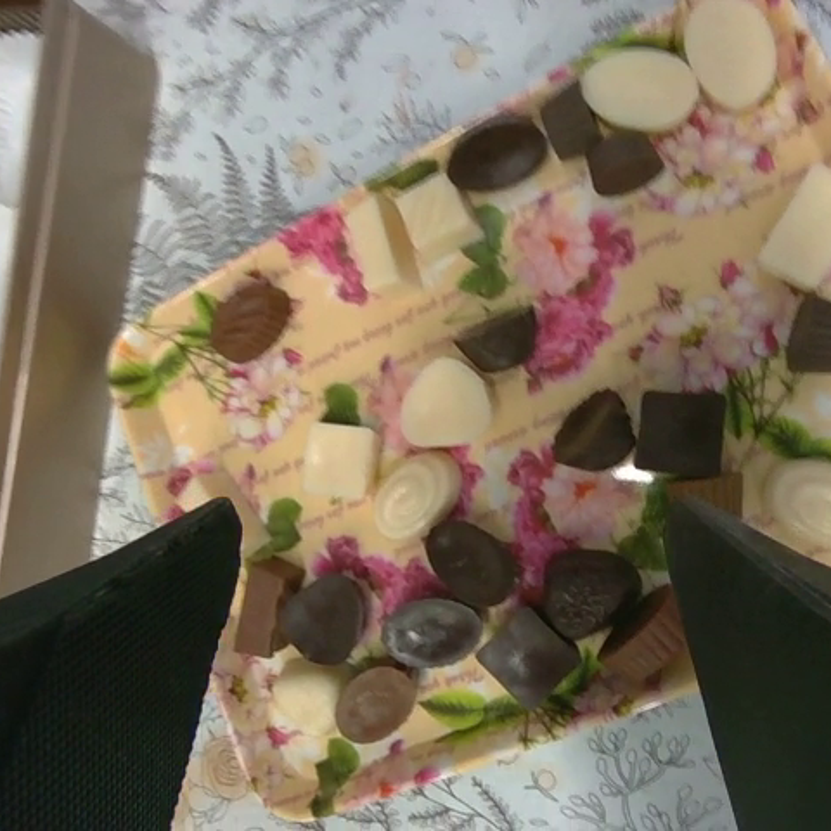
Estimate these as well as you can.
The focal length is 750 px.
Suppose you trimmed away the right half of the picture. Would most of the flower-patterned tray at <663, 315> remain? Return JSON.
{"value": "no"}

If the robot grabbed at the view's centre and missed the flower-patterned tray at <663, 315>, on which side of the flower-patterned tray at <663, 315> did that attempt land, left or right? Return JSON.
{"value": "left"}

